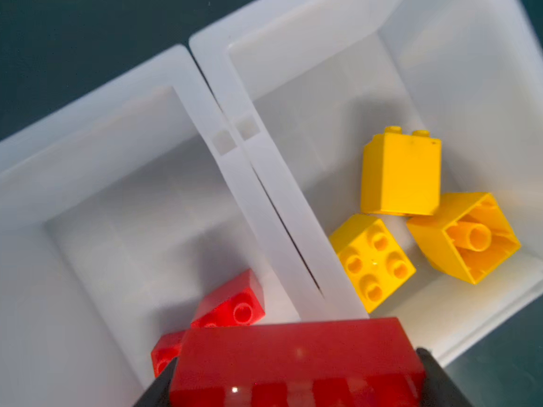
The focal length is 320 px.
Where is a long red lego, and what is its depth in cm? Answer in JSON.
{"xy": [295, 362], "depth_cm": 7.5}
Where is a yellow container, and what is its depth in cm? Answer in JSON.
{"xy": [485, 94], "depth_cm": 14.1}
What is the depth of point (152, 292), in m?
0.18
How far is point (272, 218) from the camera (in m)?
0.11
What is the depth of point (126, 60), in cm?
17.8
